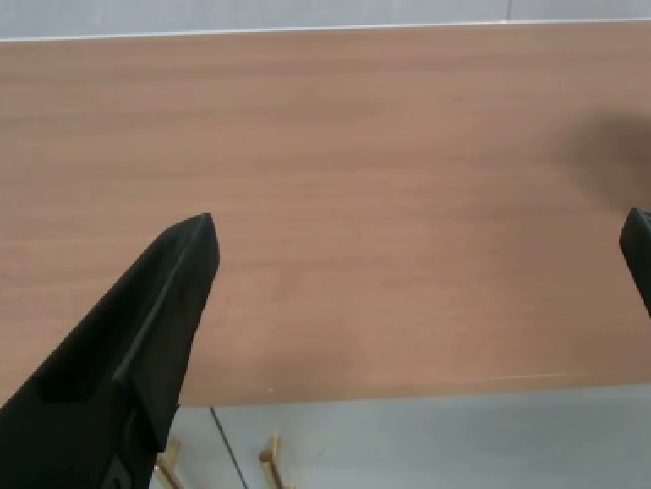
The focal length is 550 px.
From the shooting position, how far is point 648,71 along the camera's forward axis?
2.148ft

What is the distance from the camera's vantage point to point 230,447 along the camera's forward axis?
40.3cm

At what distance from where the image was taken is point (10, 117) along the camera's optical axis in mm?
636

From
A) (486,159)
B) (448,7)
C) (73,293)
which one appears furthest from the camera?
(448,7)

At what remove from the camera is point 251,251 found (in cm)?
45.0

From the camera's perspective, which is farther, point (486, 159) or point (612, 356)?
point (486, 159)

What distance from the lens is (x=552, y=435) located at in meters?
0.413

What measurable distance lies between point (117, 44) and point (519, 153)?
0.561 m

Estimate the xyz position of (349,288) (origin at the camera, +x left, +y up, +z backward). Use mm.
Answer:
(-19, -33, -412)

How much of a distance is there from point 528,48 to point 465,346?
0.520 metres

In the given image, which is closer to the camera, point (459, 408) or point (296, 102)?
point (459, 408)

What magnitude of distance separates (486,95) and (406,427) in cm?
40.5

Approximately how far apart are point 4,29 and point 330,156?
0.549 m

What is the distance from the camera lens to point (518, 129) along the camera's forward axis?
0.567 metres

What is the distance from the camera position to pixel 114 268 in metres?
0.445

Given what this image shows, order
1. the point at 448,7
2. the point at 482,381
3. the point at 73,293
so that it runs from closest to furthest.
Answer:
the point at 482,381
the point at 73,293
the point at 448,7

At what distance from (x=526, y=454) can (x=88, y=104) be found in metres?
0.587

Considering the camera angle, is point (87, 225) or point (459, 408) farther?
point (87, 225)

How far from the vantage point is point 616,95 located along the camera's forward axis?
0.610 metres

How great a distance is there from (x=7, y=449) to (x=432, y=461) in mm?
414

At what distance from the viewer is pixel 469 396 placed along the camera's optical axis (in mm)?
342

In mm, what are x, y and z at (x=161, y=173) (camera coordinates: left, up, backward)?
(153, 67, -539)

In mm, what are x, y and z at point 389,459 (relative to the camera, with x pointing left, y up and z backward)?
(-52, -172, -431)
